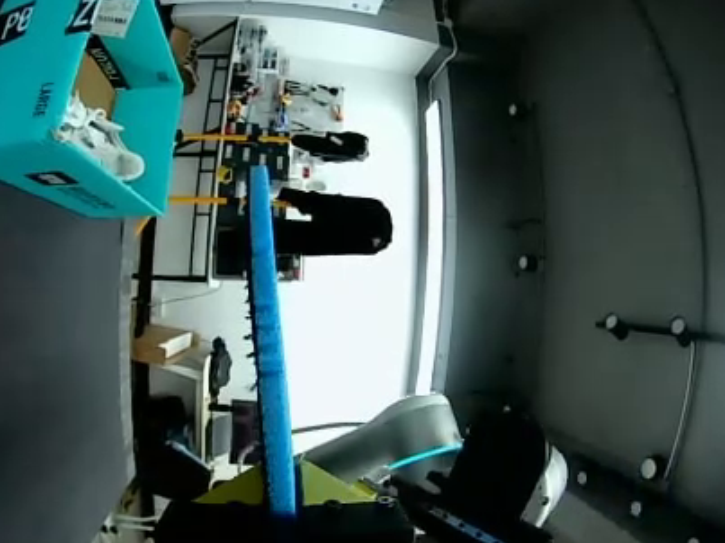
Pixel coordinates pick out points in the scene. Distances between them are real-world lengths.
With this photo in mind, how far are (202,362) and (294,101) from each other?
98.43 inches

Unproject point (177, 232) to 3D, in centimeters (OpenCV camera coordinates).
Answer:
(-157.1, -36.7, 298.5)

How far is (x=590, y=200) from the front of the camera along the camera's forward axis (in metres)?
2.50

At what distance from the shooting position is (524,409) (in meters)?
2.99

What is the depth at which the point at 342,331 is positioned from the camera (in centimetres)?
329.6

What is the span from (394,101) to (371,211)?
6.565 ft

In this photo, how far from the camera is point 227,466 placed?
9.357 ft

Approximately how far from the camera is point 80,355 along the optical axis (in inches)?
21.45

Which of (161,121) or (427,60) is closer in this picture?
(161,121)

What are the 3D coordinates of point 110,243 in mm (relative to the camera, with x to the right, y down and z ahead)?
(-537, -76, 691)

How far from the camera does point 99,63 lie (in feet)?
1.60

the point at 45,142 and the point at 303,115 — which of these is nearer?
the point at 45,142

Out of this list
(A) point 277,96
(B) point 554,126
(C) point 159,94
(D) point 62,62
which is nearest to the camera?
(D) point 62,62

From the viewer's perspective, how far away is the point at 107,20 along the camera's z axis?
1.259 ft

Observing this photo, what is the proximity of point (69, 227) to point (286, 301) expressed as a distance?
8.840ft

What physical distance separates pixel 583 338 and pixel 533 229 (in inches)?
43.13

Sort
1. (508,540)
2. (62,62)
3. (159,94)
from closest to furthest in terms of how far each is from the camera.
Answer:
(508,540)
(62,62)
(159,94)

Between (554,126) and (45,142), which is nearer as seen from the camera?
(45,142)

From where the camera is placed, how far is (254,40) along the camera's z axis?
9.208 feet

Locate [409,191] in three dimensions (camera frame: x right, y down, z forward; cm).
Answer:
(46.5, -77.1, 360.6)

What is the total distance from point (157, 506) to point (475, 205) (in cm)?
405.6

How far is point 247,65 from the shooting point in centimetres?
284.1

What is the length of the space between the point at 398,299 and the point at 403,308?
9.8cm
